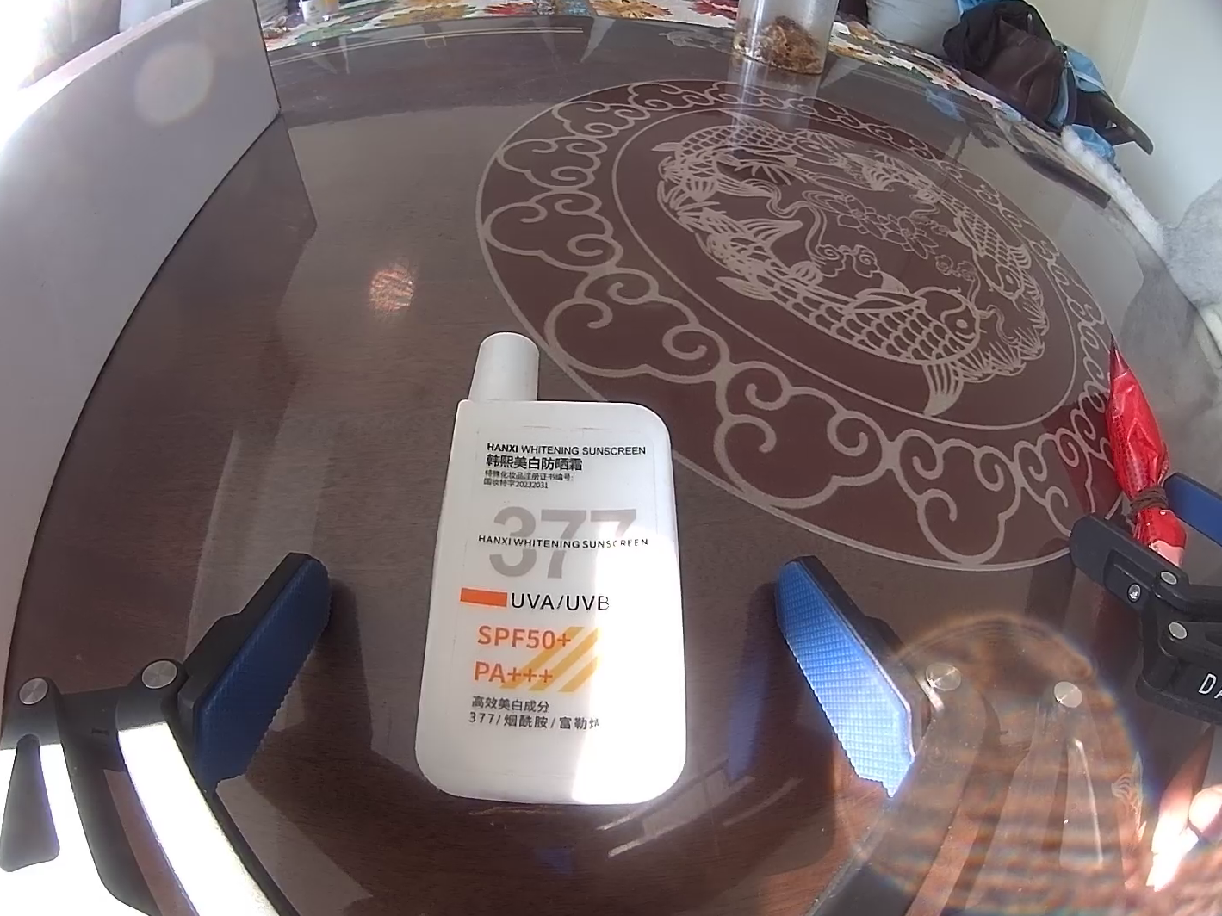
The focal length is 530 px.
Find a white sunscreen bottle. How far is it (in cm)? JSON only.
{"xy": [555, 590], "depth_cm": 9.6}
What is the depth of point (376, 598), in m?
0.112
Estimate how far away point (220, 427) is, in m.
0.138
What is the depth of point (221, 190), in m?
0.222
